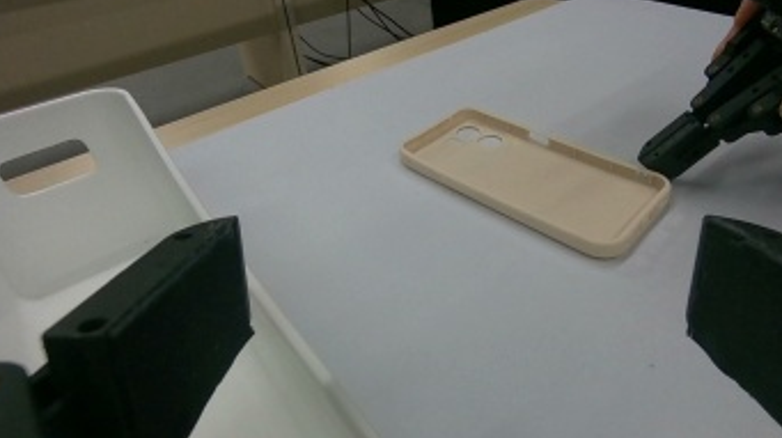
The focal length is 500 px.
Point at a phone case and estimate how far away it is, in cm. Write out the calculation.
Position in the image: (588, 198)
Endpoints: (412, 140), (652, 224)
Span in the image = sqrt((652 - 412)^2 + (224 - 140)^2) = 254 px
True span: about 17.3 cm
Distance from the camera = focal length * true span / span in the image = 500 * 17.3 / 254 = 34.1 cm
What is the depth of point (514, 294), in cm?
25.1
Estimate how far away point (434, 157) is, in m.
0.359
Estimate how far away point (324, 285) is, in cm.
26.4
